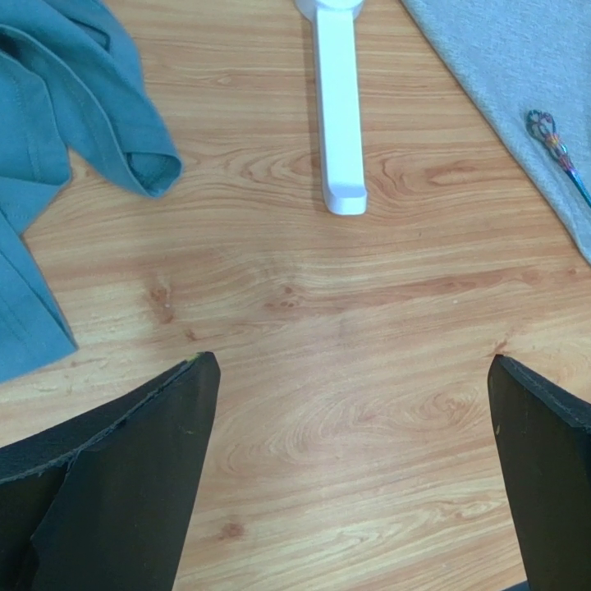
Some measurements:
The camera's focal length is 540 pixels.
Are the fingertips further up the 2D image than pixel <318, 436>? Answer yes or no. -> Yes
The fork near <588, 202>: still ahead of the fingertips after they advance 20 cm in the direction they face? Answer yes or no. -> Yes
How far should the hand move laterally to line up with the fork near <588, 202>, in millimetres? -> 223 mm to the right
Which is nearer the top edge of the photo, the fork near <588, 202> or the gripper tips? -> The fork near <588, 202>
